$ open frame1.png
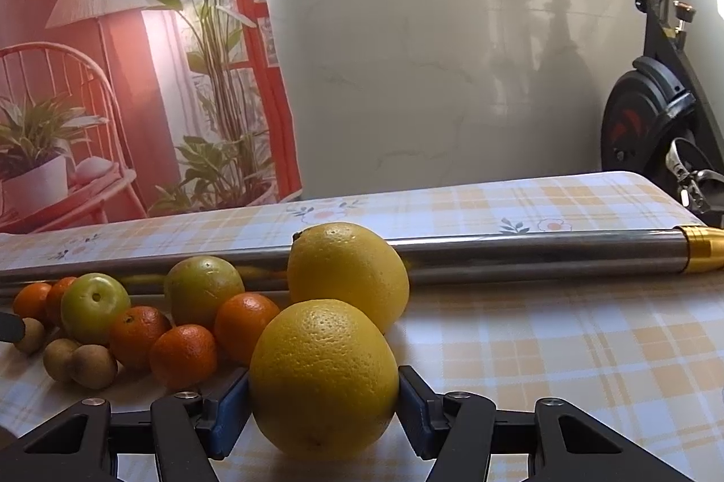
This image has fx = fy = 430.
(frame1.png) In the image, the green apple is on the left.
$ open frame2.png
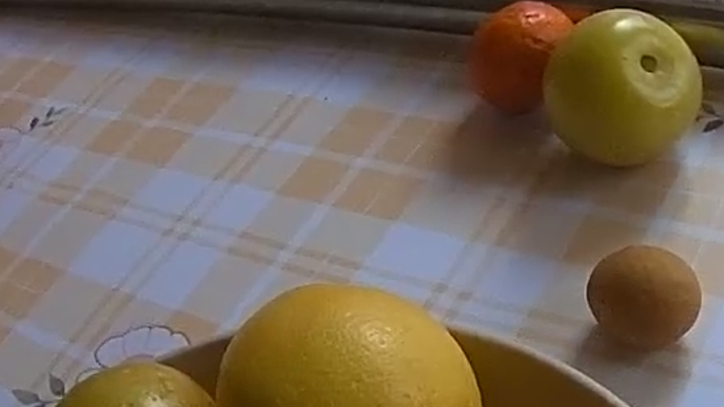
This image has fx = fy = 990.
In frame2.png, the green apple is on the right.
